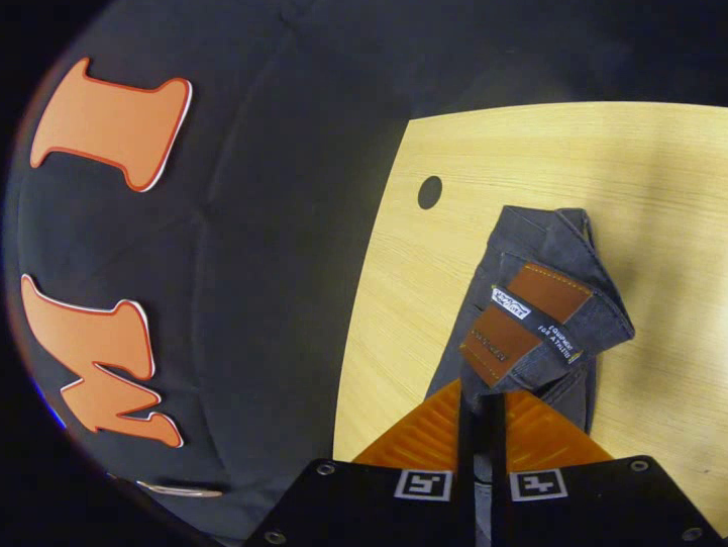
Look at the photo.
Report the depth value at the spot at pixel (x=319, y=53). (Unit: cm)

The depth of the spot at pixel (x=319, y=53) is 42.3 cm.

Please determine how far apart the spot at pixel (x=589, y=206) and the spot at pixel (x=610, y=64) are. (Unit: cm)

The real-world distance between the spot at pixel (x=589, y=206) and the spot at pixel (x=610, y=64) is approximately 52.1 cm.

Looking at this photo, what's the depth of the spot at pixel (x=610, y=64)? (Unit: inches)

The estimated depth of the spot at pixel (x=610, y=64) from the camera is 15.5 in.

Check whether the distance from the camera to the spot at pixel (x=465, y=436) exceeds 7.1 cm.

yes

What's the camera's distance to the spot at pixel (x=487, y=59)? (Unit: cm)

From the lens, the spot at pixel (x=487, y=59) is about 48.4 cm away.

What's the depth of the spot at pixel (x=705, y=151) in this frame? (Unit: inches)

Looking through the camera, the spot at pixel (x=705, y=151) is about 5.6 in away.

